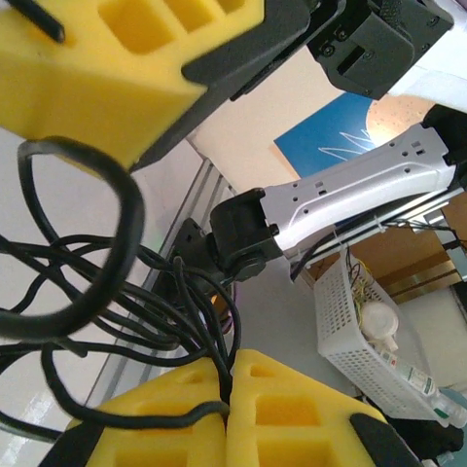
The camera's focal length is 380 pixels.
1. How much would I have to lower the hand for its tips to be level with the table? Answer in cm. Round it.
24cm.
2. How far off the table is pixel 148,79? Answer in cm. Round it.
27cm.
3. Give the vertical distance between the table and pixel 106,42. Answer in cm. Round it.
27cm.
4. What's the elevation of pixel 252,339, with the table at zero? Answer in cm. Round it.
0cm.
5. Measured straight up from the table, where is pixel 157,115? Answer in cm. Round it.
27cm.
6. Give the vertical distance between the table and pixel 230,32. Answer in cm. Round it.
28cm.
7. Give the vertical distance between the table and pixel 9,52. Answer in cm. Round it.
26cm.
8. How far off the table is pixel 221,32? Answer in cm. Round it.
28cm.
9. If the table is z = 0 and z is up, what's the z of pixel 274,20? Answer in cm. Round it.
29cm.
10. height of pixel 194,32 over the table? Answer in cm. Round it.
28cm.
